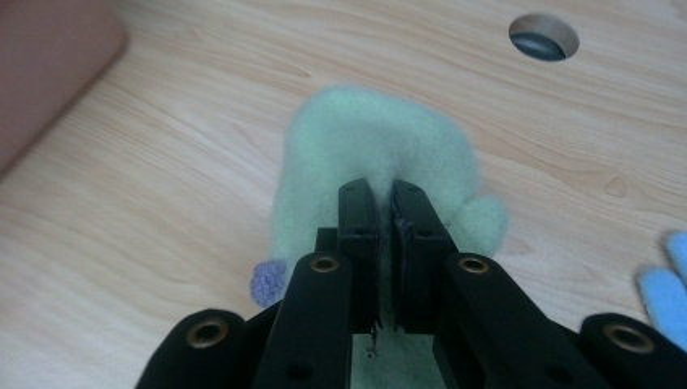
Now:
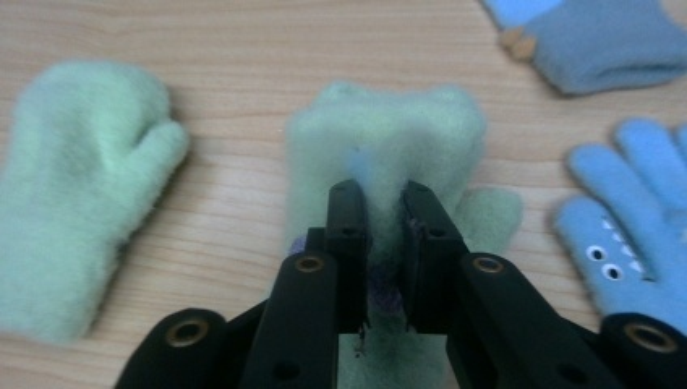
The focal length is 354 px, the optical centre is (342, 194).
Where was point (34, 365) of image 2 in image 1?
out of view
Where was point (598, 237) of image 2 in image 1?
out of view
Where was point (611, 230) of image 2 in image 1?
out of view
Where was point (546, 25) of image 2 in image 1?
out of view
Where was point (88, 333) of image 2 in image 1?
out of view
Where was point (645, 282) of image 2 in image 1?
out of view
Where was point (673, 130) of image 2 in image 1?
out of view
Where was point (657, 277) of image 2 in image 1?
out of view
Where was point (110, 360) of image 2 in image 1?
out of view
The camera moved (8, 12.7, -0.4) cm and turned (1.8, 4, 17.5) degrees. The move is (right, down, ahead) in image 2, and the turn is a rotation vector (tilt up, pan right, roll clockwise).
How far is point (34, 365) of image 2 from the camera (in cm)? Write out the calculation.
Same point in image 1: out of view, so can't triangulate
Depth ≈ 12.4 cm
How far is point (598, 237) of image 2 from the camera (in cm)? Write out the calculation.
Same point in image 1: out of view, so can't triangulate
Depth ≈ 11.8 cm
